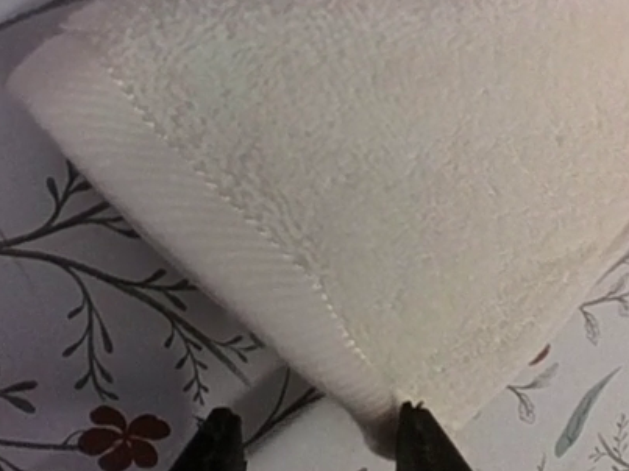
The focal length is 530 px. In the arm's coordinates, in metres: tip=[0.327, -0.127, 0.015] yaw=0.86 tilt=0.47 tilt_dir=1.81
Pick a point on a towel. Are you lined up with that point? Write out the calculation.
Towel: pixel (394, 106)
Spot straight below the gripper: (300, 395)
Error right in the picture ≈ 0.018 m
Error up in the picture ≈ 0.062 m
Picture right, in the arm's axes = (cos(yaw), sin(yaw)) = (cos(0.86), sin(0.86)) = (0.652, 0.758)
Picture up, in the arm's axes = (-sin(yaw), cos(yaw)) = (-0.758, 0.652)
Move = error right · picture right + error up · picture up = 0.018 · (0.652, 0.758) + 0.062 · (-0.758, 0.652) = (-0.035, 0.054) m
New position = tip + move = (0.327, -0.127) + (-0.035, 0.054) = (0.292, -0.073) m
Length of the move = √((-0.035)² + 0.054²) = 0.064 m
Lined up (within 0.02 m)? 0.064 ≥ 0.02, so no
